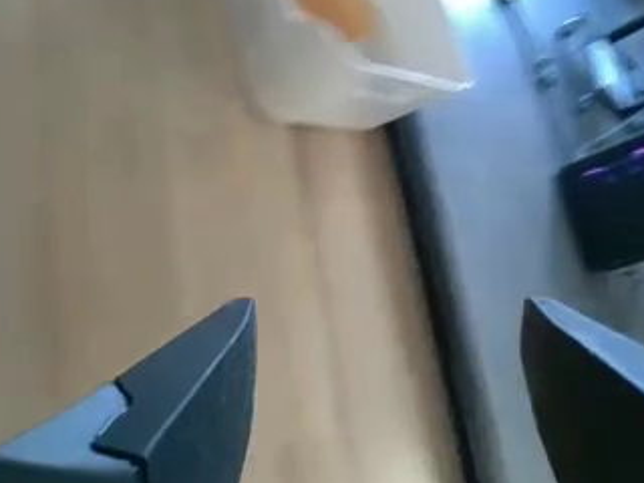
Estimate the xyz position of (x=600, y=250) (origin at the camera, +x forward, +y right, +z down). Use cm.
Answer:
(265.6, 114.3, 3.5)

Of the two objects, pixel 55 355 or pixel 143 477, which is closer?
pixel 143 477

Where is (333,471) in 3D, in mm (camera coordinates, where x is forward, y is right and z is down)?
(351, 6, 121)

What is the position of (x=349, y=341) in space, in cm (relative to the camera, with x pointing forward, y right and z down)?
(39.1, 1.6, 5.9)

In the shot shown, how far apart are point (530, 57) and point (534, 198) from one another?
2.858 feet

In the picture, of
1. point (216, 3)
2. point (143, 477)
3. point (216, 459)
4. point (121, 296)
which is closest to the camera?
point (143, 477)

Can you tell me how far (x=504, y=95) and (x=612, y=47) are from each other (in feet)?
4.333

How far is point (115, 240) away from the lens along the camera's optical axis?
0.304 metres

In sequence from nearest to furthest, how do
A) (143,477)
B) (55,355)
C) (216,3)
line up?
(143,477) < (55,355) < (216,3)

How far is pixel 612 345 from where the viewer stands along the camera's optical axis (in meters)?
0.085

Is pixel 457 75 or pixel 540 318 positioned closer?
pixel 540 318

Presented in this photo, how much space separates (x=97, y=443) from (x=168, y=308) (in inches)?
10.07

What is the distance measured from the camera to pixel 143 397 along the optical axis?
71 mm

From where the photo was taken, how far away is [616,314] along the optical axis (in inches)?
107.88

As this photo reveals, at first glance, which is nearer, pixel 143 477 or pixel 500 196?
pixel 143 477

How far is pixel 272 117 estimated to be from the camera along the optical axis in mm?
404

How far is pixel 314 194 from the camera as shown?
1.347ft

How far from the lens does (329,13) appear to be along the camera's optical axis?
0.449 metres

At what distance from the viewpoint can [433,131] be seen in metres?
2.205

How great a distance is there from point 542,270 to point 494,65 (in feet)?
2.990

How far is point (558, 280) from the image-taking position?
8.163 feet

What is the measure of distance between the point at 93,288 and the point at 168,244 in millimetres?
46
